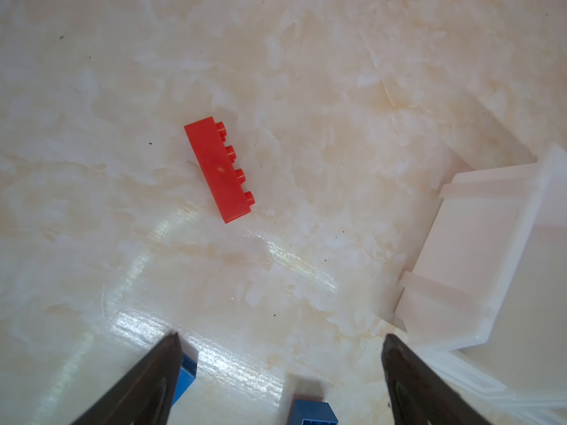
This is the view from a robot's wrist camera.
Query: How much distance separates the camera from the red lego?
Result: 0.159 meters
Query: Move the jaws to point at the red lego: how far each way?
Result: left by 0.039 meters, then up by 0.038 meters
